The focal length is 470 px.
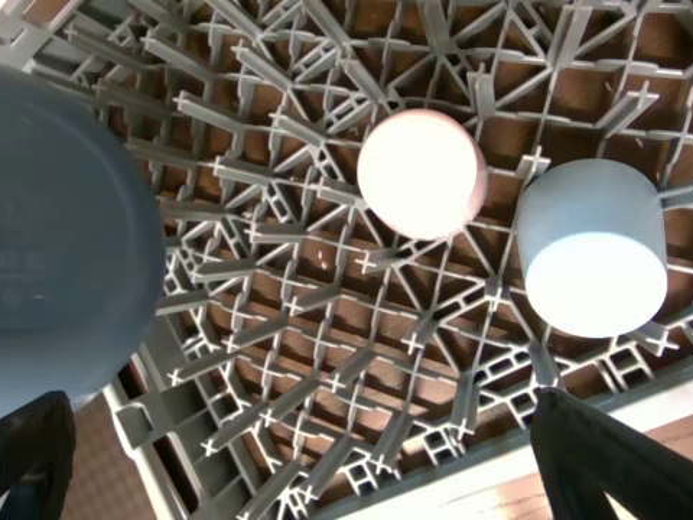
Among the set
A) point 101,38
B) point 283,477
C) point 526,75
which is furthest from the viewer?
point 101,38

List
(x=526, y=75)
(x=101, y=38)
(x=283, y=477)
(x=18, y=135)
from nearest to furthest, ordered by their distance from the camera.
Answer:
1. (x=18, y=135)
2. (x=526, y=75)
3. (x=283, y=477)
4. (x=101, y=38)

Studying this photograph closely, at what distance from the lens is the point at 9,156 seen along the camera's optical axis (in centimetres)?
20.2

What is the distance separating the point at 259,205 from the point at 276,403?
0.503 ft

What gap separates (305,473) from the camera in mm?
376

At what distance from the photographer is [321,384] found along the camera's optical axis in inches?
14.35

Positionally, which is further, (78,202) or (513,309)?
(513,309)

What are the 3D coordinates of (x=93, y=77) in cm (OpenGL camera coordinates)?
(-24.1, 17.4, -42.3)

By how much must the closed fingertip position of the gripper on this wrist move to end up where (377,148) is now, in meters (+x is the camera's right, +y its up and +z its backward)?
(0.023, 0.090, -0.139)

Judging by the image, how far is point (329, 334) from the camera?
37.5 cm

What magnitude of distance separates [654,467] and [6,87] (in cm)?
26.9

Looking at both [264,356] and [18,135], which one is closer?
[18,135]

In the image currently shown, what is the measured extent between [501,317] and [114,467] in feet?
1.302

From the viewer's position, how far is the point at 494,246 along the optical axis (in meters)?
0.330

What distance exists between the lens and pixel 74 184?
22.4cm

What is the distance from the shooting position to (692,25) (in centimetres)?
29.2

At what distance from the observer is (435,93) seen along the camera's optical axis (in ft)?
1.092

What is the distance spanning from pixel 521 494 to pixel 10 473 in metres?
0.352

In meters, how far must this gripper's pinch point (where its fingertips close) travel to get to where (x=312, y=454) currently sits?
0.319

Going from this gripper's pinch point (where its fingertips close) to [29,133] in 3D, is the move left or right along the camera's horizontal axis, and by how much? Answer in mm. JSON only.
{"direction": "left", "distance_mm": 143}

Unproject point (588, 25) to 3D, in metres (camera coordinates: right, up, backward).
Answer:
(0.153, 0.150, -0.310)

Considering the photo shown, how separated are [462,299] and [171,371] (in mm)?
239

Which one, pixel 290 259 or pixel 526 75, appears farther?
pixel 290 259

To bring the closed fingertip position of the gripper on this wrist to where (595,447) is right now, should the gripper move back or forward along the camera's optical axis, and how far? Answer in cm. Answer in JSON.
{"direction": "back", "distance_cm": 2.0}

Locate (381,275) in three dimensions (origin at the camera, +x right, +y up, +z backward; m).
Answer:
(0.026, -0.011, -0.358)

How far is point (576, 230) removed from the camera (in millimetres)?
224

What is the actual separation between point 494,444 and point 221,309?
9.35 inches
